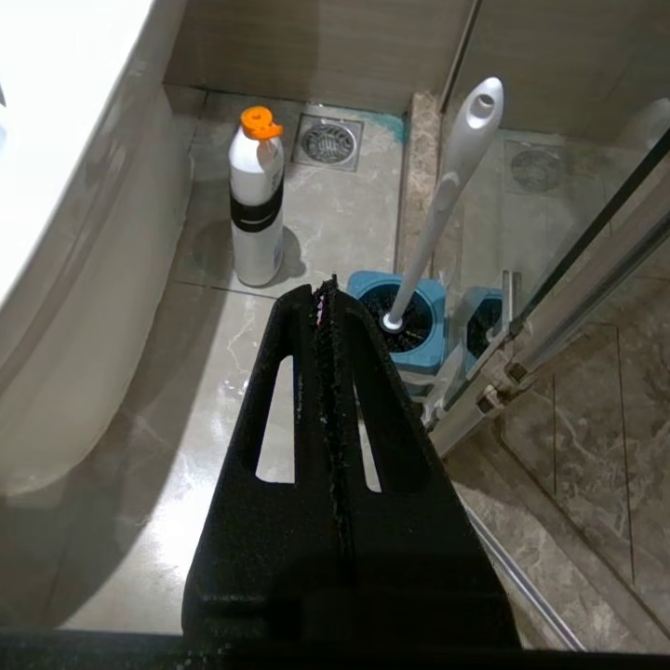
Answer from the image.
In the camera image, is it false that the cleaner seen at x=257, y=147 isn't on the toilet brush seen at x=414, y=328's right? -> No
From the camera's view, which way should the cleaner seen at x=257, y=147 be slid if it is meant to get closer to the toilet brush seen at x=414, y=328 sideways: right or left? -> Right
